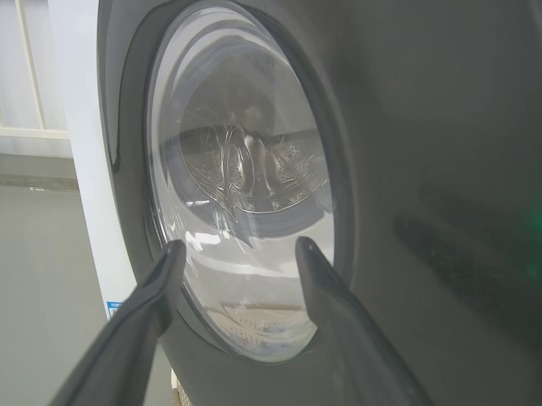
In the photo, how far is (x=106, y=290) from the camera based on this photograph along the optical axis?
513mm

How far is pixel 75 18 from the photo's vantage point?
30.8 centimetres

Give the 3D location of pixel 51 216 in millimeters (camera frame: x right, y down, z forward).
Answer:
(-791, 51, 935)

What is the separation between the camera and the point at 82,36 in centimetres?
31.8

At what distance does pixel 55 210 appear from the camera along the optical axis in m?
0.969

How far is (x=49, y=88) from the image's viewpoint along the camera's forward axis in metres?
0.967

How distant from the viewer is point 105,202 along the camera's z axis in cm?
42.9

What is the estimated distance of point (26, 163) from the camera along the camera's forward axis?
1113 millimetres

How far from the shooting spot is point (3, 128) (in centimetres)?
100.5

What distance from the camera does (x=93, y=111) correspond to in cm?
36.2
